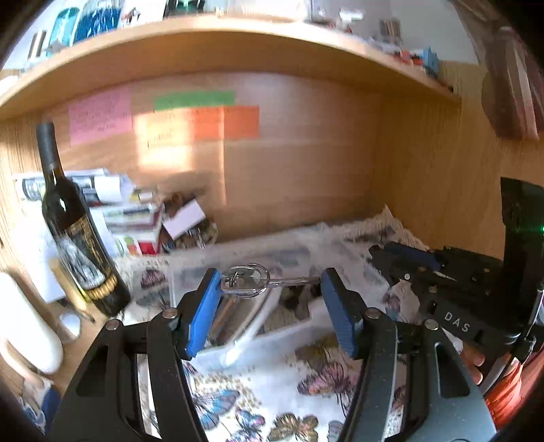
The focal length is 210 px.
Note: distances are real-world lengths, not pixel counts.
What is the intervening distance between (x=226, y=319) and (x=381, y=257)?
20.1cm

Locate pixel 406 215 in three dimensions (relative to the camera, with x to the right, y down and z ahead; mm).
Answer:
(306, -10, 407)

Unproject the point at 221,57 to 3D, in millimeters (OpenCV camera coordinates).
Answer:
(-62, -199, 194)

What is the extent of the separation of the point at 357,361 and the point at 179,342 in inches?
9.58

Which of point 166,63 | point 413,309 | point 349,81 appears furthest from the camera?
point 349,81

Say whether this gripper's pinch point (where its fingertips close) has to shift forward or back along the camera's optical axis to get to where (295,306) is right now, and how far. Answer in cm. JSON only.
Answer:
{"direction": "forward", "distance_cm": 15.4}

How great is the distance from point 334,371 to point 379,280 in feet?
0.632

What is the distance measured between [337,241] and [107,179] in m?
0.431

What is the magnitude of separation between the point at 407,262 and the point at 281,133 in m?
0.327

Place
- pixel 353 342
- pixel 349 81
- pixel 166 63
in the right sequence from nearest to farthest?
1. pixel 353 342
2. pixel 166 63
3. pixel 349 81

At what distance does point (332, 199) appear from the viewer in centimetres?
49.8

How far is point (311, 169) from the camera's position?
441mm

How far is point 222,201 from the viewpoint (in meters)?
0.413

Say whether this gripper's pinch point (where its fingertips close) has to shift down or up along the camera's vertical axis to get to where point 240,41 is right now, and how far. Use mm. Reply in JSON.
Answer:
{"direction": "up", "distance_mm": 201}

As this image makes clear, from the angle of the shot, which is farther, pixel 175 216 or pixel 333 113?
pixel 333 113

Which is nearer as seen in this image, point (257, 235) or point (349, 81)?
point (349, 81)

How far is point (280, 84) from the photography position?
1.076ft

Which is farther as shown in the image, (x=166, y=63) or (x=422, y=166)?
(x=422, y=166)

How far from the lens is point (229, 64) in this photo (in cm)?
23.5

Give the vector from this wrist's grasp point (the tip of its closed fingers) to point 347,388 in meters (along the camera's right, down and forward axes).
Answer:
(0.089, 0.163, 0.043)

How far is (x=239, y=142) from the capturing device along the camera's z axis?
14.43 inches

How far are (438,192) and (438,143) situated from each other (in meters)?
0.099

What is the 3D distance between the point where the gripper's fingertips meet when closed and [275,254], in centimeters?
25.8

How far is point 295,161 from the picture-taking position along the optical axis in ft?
1.380

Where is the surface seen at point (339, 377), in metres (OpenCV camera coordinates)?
(0.080, 0.189, 0.188)

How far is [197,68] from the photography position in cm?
24.1

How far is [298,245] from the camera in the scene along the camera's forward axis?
16.22 inches
